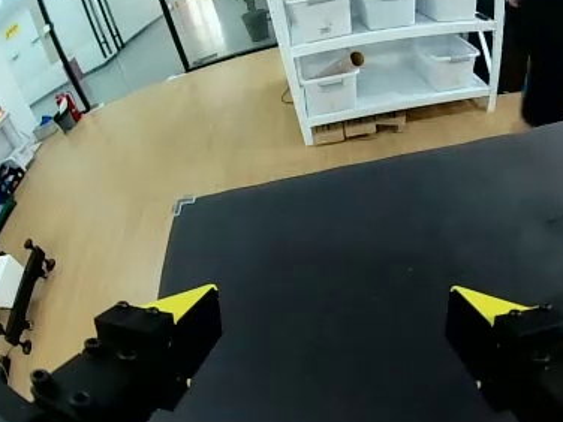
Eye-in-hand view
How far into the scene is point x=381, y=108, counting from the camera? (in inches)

60.2 in

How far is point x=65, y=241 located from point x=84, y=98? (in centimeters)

225.6 cm

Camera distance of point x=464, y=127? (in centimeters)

146.6 cm

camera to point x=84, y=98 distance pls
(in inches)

122.9 in

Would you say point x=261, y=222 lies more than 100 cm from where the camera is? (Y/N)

N

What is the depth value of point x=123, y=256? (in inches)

61.0 in

